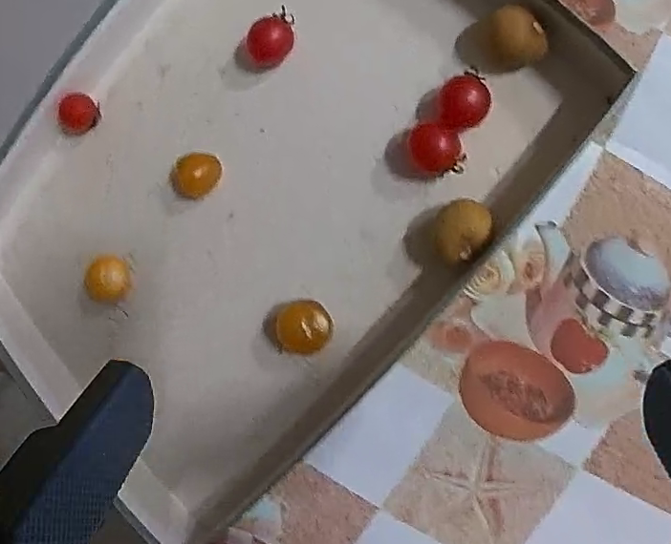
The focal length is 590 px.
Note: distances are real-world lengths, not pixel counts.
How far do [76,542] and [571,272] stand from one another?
213 mm

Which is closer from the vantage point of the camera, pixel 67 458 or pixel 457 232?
pixel 67 458

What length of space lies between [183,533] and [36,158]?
0.212 m

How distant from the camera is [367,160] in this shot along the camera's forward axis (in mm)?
251

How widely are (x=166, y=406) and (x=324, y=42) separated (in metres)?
0.191

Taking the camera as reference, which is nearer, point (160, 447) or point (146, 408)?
point (146, 408)

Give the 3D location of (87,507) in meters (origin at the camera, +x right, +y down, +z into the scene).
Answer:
(-0.043, 0.041, 0.090)

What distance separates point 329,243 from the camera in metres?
0.256

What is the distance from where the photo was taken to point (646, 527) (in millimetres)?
230

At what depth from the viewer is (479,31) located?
0.237 metres

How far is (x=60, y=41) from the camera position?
976 mm

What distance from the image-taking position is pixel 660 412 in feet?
0.322

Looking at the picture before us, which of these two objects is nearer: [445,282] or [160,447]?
[445,282]

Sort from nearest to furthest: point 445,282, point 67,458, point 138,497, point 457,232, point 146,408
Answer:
point 67,458 → point 146,408 → point 457,232 → point 445,282 → point 138,497

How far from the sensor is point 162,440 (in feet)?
0.924

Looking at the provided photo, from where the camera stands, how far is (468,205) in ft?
0.728

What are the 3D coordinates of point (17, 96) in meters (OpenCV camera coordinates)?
(-0.641, -0.324, 1.009)

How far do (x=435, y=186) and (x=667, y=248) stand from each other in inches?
4.17

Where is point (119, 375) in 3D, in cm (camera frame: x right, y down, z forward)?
(-4.1, 2.0, 10.5)

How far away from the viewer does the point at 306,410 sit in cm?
26.2

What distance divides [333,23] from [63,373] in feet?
0.754

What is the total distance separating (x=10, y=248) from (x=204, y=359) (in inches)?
5.60

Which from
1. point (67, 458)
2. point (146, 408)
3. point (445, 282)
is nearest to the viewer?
point (67, 458)
